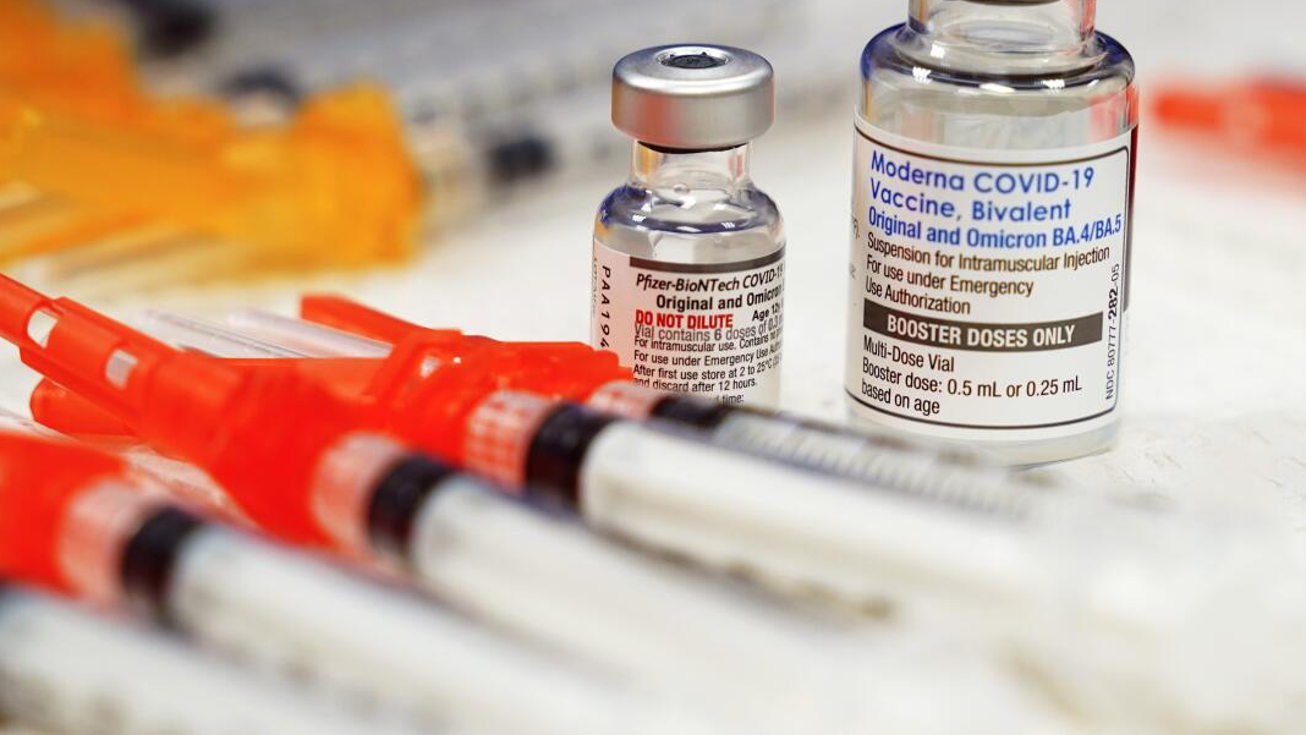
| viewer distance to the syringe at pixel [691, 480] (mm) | 230 |
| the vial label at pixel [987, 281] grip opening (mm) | 24 |
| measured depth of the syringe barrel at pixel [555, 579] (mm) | 222 |
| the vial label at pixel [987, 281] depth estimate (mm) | 252 |
